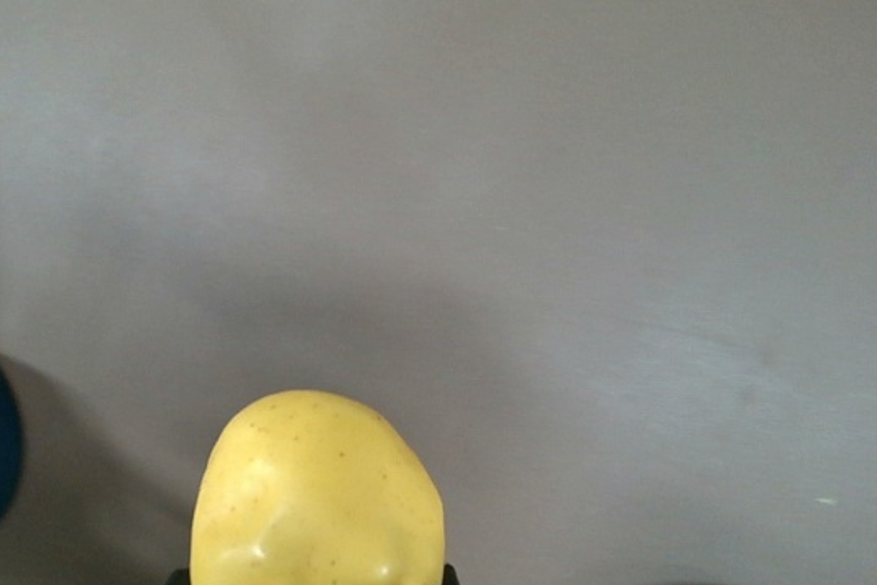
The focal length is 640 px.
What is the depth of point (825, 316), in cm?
30.3
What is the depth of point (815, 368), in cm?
30.5
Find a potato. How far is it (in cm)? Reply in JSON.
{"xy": [316, 529], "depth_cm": 12.2}
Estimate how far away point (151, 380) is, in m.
0.386
